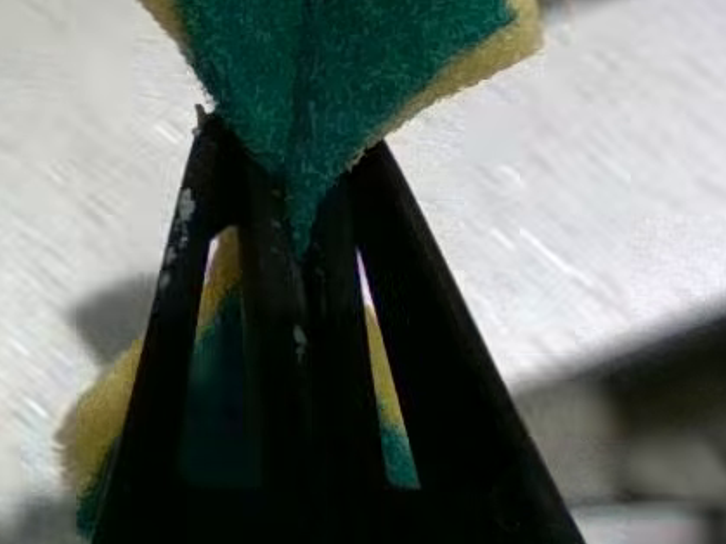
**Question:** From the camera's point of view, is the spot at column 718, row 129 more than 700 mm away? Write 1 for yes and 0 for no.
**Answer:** 0

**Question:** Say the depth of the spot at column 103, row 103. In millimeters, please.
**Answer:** Around 295 mm.

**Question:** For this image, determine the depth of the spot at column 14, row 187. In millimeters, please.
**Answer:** Looks like 283 mm.

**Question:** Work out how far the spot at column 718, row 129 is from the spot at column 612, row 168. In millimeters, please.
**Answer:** About 32 mm.

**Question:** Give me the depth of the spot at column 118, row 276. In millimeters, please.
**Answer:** That's 282 mm.

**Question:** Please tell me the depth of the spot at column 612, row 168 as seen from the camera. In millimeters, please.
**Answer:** Close to 305 mm.

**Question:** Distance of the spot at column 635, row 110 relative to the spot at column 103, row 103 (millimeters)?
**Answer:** I'd say 142 mm.

